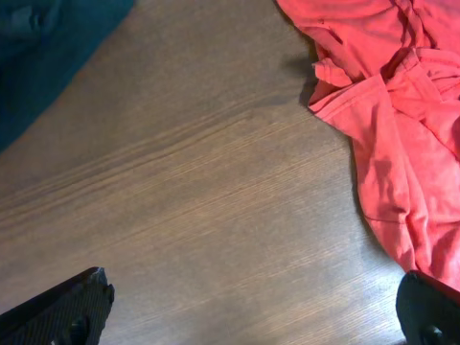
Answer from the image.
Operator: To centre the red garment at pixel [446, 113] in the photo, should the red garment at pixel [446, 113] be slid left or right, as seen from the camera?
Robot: Left
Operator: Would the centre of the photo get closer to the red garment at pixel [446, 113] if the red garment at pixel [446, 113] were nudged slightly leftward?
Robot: Yes
